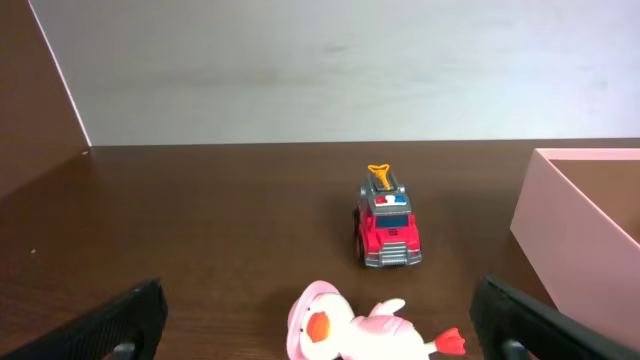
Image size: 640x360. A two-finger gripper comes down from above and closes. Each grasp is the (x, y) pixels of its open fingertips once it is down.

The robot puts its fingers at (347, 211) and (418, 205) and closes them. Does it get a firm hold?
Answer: Yes

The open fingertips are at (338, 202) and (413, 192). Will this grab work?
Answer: Yes

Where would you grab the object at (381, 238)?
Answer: [[355, 217], [415, 209]]

